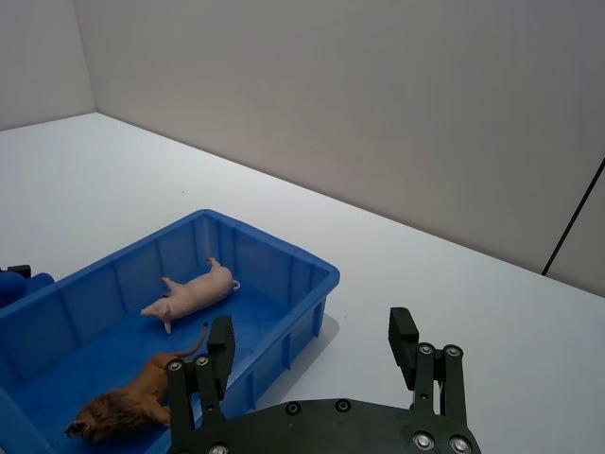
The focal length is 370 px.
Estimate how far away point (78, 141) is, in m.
0.72
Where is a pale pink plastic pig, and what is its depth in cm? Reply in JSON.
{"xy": [187, 298], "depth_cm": 35.4}
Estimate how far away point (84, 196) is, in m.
0.56
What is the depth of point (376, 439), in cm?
10.1
